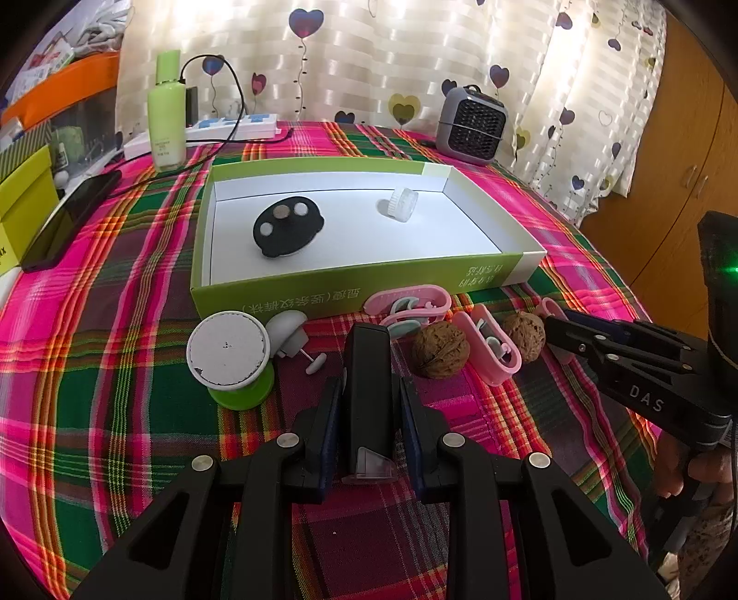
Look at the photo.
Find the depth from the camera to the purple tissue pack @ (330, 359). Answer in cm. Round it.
purple tissue pack not visible
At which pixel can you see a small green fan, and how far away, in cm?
not in view
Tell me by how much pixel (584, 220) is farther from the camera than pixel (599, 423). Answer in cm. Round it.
65 cm
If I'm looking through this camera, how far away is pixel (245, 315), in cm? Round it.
11 cm
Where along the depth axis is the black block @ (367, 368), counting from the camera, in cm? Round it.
11 cm
